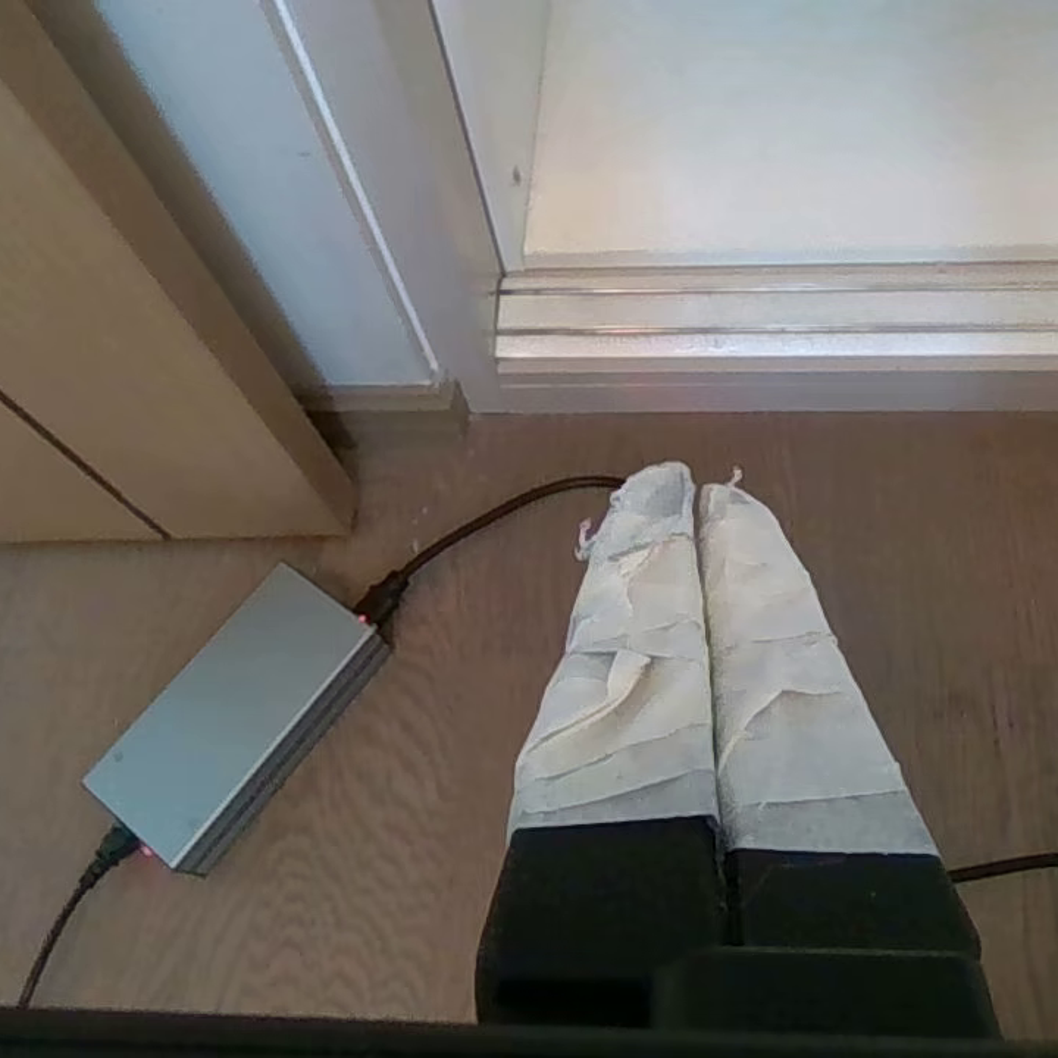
1. How wide does the grey box near <257, 695> measure? (in millimeters) Number only.
108
2. Longest visible extent of the grey box near <257, 695>? (in millimeters) Number only.
204
